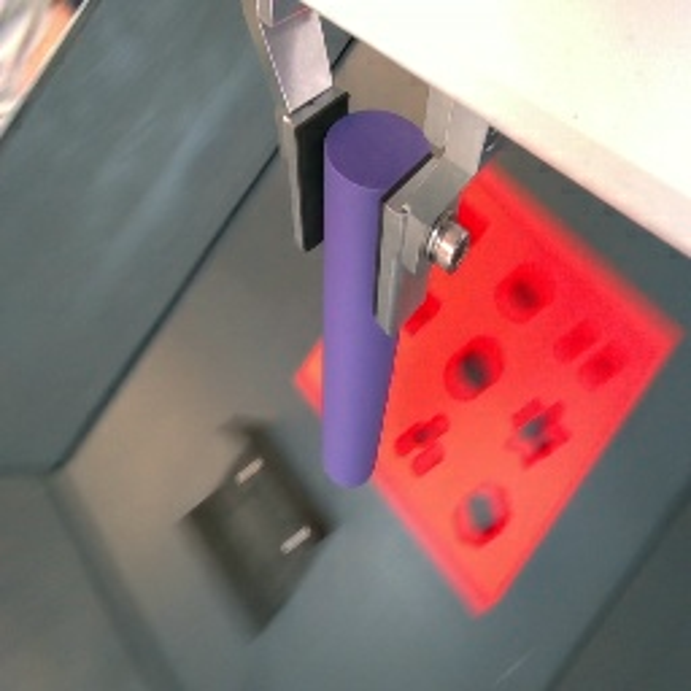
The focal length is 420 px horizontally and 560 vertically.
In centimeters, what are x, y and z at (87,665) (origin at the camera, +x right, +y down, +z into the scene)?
(-26.0, 25.0, 43.3)

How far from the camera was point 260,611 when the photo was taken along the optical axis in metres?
0.411

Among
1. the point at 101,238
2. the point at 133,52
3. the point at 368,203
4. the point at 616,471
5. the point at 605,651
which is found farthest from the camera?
the point at 101,238

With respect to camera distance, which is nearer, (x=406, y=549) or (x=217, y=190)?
(x=406, y=549)

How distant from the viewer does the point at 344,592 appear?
0.423 m

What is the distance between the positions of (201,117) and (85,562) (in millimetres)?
407

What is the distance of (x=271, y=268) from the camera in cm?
49.6

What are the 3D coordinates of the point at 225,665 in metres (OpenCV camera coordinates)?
(-0.119, 0.254, 0.441)

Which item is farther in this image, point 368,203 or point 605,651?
point 605,651

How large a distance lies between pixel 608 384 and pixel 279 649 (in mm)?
364

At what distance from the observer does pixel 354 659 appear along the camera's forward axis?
41.1 cm

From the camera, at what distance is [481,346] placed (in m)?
0.385

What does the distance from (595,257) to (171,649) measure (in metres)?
0.539

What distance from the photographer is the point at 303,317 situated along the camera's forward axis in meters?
0.477

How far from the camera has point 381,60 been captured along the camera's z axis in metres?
0.500

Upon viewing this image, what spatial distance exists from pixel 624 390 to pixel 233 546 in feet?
1.248

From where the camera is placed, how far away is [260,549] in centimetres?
44.4

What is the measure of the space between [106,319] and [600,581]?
55.3 cm

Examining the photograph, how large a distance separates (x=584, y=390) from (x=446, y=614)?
19.9 cm

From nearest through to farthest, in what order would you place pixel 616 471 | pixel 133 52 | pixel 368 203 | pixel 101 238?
pixel 368 203, pixel 616 471, pixel 133 52, pixel 101 238

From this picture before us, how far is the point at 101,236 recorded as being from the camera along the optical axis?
1.558 feet

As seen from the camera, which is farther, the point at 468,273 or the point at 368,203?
the point at 468,273

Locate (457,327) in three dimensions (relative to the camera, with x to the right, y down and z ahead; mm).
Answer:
(109, -12, 385)
